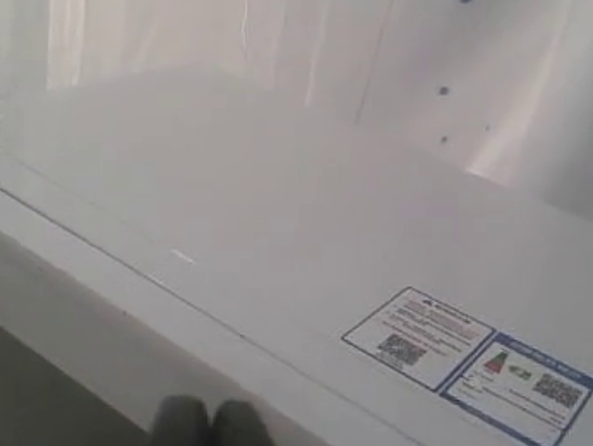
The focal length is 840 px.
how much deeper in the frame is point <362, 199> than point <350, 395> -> roughly 6.3 inches
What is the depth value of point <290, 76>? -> roughly 31.0 inches
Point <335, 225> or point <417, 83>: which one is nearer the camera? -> point <335, 225>
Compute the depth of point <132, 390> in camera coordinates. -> roughly 13.7 inches
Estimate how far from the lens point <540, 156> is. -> roughly 27.3 inches
